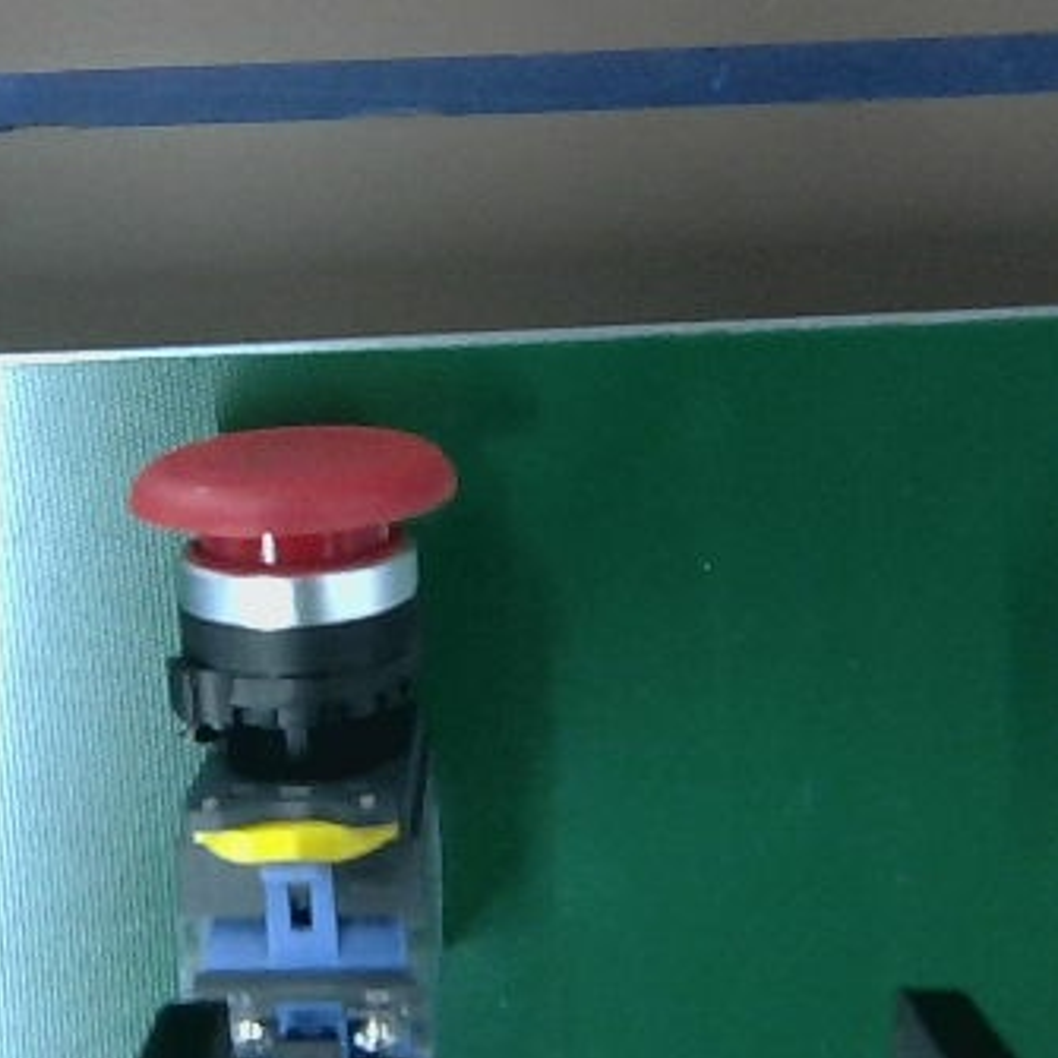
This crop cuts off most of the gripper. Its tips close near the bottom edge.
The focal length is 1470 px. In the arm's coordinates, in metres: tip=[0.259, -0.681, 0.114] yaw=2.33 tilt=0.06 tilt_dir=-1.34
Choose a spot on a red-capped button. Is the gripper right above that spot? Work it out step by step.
Red-capped button: pixel (292, 497)
Where the gripper would land: (552, 909)
Offset right in the picture ≈ -0.029 m
Offset up in the picture ≈ 0.061 m
Picture right, in the arm's axes = (cos(yaw), sin(yaw)) = (cos(2.33), sin(2.33)) = (-0.688, 0.725)
Picture up, in the arm's axes = (-sin(yaw), cos(yaw)) = (-0.725, -0.688)
Move = offset right * picture right + offset up * picture up = -0.029 * (-0.688, 0.725) + 0.061 * (-0.725, -0.688) = (-0.024, -0.063) m
Target = tip + move = (0.259, -0.681) + (-0.024, -0.063) = (0.235, -0.744) m
Distance to move = sqrt((-0.024)^2 + (-0.063)^2) = 0.067 m
Lined up (within 0.02 m)? 0.067 >= 0.02, so no
